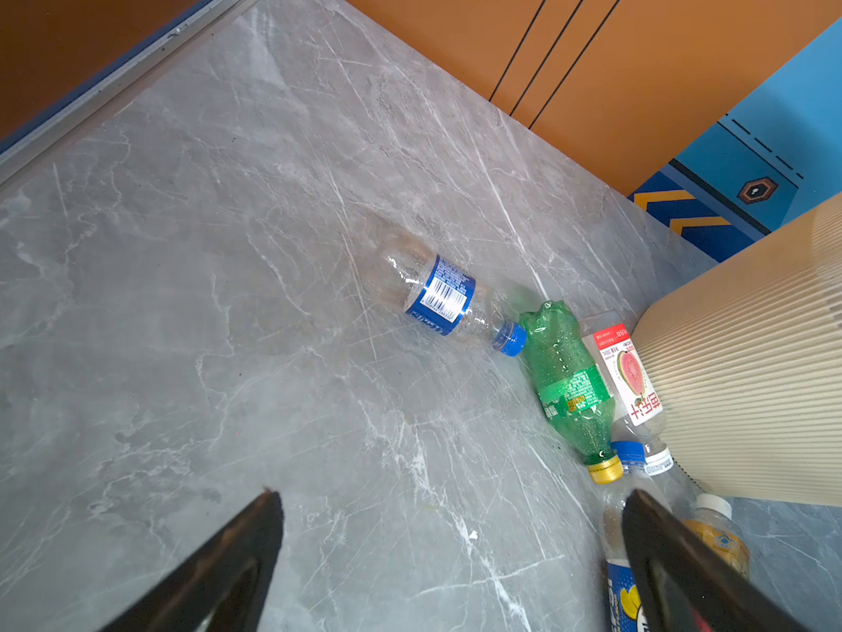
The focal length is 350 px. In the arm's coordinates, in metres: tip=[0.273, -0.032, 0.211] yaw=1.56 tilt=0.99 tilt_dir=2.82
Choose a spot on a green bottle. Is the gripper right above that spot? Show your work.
Green bottle: pixel (573, 393)
Going straight down, the gripper lands at: (334, 505)
Gap right in the picture ~ 0.186 m
Gap up in the picture ~ 0.080 m
Picture right, in the arm's axes = (cos(yaw), sin(yaw)) = (cos(1.56), sin(1.56)) = (0.011, 1.000)
Picture up, in the arm's axes = (-sin(yaw), cos(yaw)) = (-1.000, 0.011)
Move = gap right * picture right + gap up * picture up = 0.186 * (0.011, 1.000) + 0.080 * (-1.000, 0.011) = (-0.078, 0.187) m
New position = tip + move = (0.273, -0.032) + (-0.078, 0.187) = (0.195, 0.155) m
Length of the move = sqrt((-0.078)**2 + 0.187**2) = 0.203 m
Lined up (within 0.02 m)? 0.203 >= 0.02, so no
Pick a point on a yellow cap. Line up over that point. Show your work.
Yellow cap: pixel (605, 472)
Going straight down, the gripper lands at: (334, 505)
Gap right in the picture ~ 0.224 m
Gap up in the picture ~ 0.020 m
Picture right, in the arm's axes = (cos(yaw), sin(yaw)) = (cos(1.56), sin(1.56)) = (0.011, 1.000)
Picture up, in the arm's axes = (-sin(yaw), cos(yaw)) = (-1.000, 0.011)
Move = gap right * picture right + gap up * picture up = 0.224 * (0.011, 1.000) + 0.020 * (-1.000, 0.011) = (-0.018, 0.224) m
New position = tip + move = (0.273, -0.032) + (-0.018, 0.224) = (0.255, 0.192) m
Length of the move = sqrt((-0.018)**2 + 0.224**2) = 0.225 m
Lined up already (within 0.02 m)? 0.225 >= 0.02, so no
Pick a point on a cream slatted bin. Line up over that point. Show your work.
Cream slatted bin: pixel (805, 354)
Going straight down, the gripper lands at: (334, 505)
Gap right in the picture ~ 0.309 m
Gap up in the picture ~ 0.093 m
Picture right, in the arm's axes = (cos(yaw), sin(yaw)) = (cos(1.56), sin(1.56)) = (0.011, 1.000)
Picture up, in the arm's axes = (-sin(yaw), cos(yaw)) = (-1.000, 0.011)
Move = gap right * picture right + gap up * picture up = 0.309 * (0.011, 1.000) + 0.093 * (-1.000, 0.011) = (-0.090, 0.310) m
New position = tip + move = (0.273, -0.032) + (-0.090, 0.310) = (0.183, 0.278) m
Length of the move = sqrt((-0.090)**2 + 0.310**2) = 0.323 m
Lined up already (within 0.02 m)? 0.323 >= 0.02, so no
